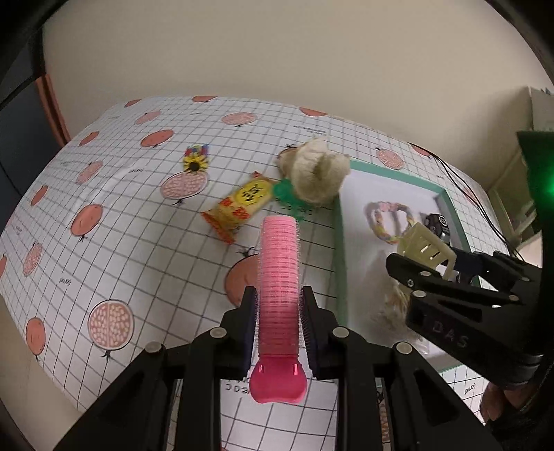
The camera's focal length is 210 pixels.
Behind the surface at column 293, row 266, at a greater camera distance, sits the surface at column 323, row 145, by 5 inches.
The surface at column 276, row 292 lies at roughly 5 inches from the camera.
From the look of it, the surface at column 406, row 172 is 14 inches from the camera.
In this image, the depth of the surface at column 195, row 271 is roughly 8 inches.
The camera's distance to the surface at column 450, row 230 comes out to 10 inches.
